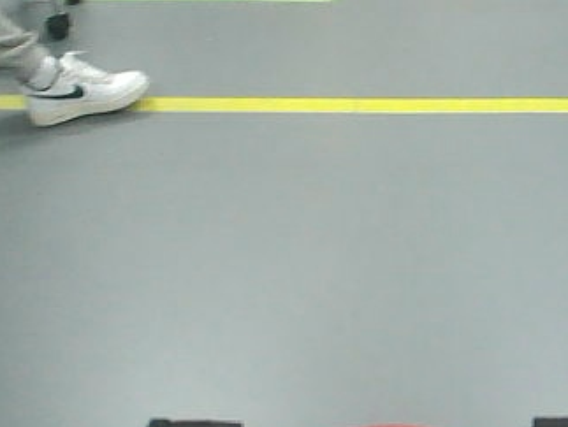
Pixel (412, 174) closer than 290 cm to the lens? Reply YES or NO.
YES

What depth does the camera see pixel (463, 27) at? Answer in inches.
Its depth is about 87.1 in.

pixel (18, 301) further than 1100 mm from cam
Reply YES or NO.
YES

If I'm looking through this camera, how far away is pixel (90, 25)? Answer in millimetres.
That's 2376 mm.

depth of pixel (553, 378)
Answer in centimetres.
137.1 cm.

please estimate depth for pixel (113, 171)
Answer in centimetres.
190.5 cm.

